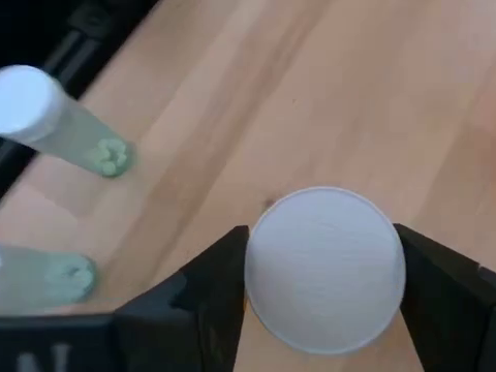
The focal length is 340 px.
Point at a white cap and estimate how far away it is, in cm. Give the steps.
Pixel: (20, 97)
Endpoints: (2, 136), (36, 68)
Apparent size = √((36 − 2)² + (136 − 68)²) = 76 px
Actual size ≈ 2.5 cm
Depth = focal length × actual size / apparent size = 340 × 2.5 / 76 = 11.2 cm
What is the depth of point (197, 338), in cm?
6.0
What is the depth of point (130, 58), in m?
0.186
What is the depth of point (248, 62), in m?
0.182
